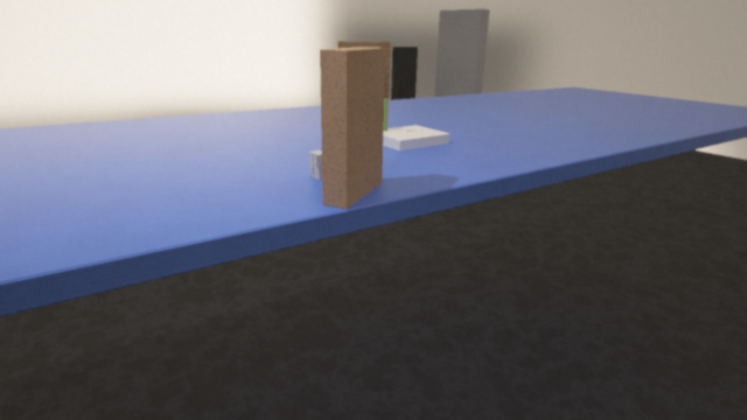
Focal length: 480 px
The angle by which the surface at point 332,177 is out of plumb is 0°.
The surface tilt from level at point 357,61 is 90°.
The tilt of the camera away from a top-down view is 70°.
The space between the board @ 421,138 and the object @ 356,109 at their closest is 18.6 centimeters.
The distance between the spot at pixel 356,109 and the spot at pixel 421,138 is 32.5 centimeters.
